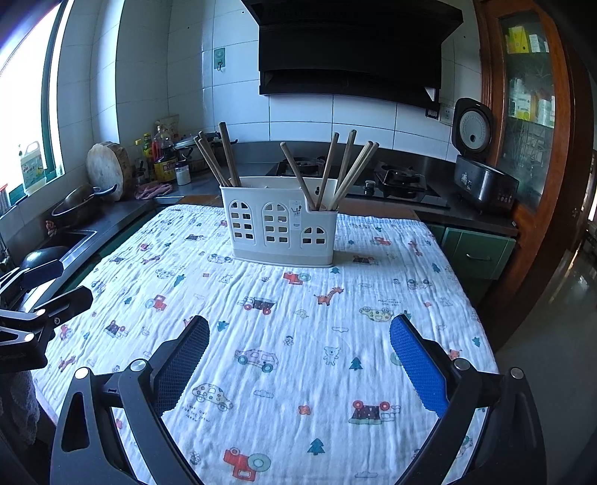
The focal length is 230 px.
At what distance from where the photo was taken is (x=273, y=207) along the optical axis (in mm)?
352

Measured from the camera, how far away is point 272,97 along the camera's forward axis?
3.242 feet

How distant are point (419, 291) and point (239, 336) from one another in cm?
29.5

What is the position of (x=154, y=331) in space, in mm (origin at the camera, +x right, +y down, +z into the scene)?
(-210, 114, 277)

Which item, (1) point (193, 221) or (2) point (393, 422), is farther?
(1) point (193, 221)

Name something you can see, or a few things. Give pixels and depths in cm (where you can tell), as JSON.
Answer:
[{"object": "rice cooker", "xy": [481, 164]}, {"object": "round chopping board", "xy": [108, 168], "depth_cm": 69.3}, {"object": "pale cloth", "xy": [284, 328], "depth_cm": 29.5}, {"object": "gas hob", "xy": [396, 179], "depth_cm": 86.2}]

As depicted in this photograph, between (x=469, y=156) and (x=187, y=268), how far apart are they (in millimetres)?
1241

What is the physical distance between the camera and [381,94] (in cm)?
84.9

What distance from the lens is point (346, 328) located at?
0.966 ft

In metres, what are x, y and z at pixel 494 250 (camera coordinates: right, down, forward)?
(0.789, -0.016, 0.669)

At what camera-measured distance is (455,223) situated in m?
0.679

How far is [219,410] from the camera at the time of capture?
19.5 centimetres

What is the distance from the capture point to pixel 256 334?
28.6 cm

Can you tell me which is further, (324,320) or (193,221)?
(193,221)

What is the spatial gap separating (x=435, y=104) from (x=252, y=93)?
95.1 centimetres

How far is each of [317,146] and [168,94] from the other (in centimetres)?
99.7

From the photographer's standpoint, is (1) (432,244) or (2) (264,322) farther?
(1) (432,244)

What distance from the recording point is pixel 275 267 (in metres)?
0.410
